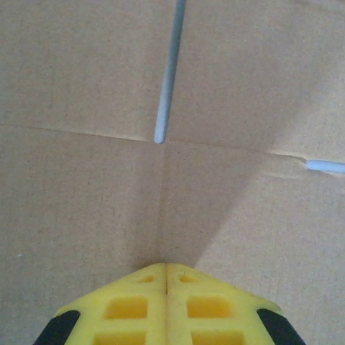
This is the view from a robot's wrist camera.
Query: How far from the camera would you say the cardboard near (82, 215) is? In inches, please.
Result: 3.2 in.
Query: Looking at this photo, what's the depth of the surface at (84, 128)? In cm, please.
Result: 8.0 cm.
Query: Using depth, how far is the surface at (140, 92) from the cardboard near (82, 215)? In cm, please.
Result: 4.0 cm.
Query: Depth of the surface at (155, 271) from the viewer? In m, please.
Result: 0.083 m.
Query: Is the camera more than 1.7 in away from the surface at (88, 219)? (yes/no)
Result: Yes.
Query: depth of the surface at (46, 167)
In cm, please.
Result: 7.5 cm.
